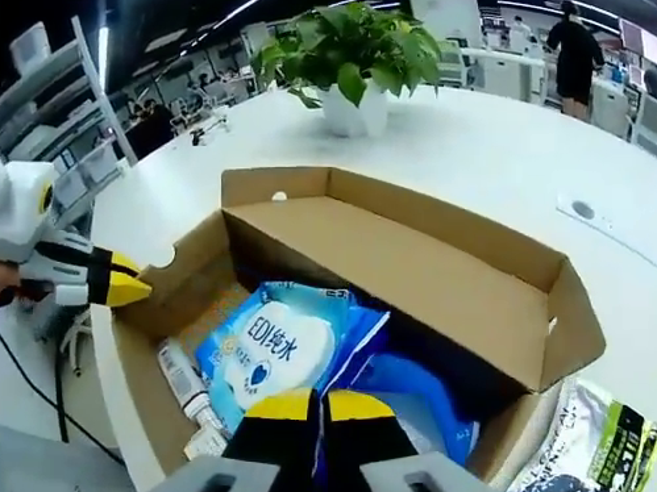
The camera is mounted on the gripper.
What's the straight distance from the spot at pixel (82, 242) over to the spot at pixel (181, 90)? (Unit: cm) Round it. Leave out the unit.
641
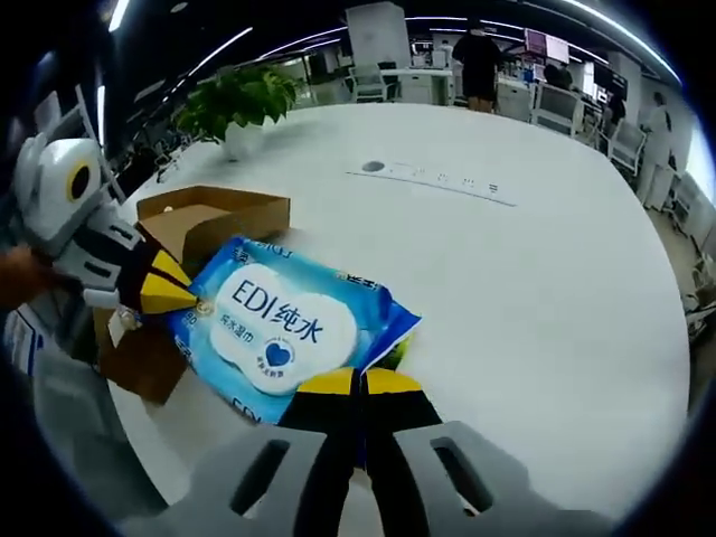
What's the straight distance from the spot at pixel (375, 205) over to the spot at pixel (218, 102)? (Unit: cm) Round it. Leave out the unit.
52
